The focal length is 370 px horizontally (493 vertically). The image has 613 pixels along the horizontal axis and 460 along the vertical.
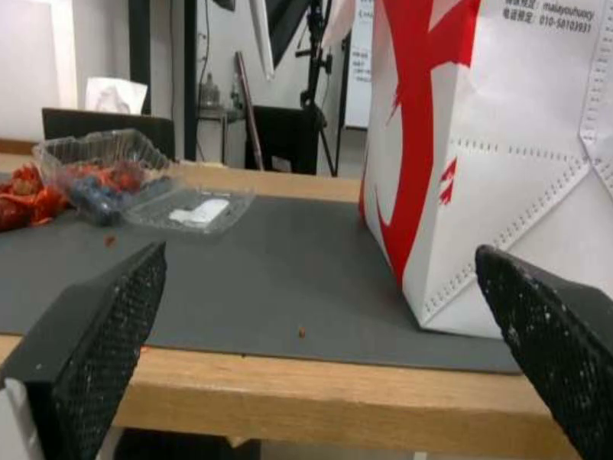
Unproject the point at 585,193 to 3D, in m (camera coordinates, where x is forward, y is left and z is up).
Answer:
(0.244, -0.178, 0.017)

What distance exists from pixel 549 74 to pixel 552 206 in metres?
0.06

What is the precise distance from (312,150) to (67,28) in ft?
5.72

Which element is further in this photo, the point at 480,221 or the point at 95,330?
the point at 480,221

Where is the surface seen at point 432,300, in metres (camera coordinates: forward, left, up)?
(0.251, -0.084, -0.035)

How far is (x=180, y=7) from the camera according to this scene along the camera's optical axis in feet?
3.98

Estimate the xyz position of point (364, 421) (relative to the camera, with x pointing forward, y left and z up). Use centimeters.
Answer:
(19.2, -3.0, -7.4)

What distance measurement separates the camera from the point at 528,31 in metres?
0.23

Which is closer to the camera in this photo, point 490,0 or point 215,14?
point 490,0

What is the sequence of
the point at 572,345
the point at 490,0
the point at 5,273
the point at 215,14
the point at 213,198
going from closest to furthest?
the point at 572,345
the point at 490,0
the point at 5,273
the point at 213,198
the point at 215,14

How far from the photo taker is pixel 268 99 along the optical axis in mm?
2733

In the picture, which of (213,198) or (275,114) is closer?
(213,198)

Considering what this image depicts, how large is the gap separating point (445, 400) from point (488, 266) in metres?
0.11

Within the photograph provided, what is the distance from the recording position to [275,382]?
7.81 inches

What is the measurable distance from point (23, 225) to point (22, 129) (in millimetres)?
544

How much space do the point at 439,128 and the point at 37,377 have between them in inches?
9.28

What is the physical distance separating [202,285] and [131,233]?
0.460 ft

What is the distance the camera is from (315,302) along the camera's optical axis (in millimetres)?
280

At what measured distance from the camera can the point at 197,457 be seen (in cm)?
111.4

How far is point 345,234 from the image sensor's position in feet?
1.46

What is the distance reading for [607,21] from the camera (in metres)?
0.23

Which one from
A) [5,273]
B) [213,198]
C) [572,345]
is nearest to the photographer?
[572,345]

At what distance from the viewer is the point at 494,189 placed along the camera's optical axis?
0.24 meters
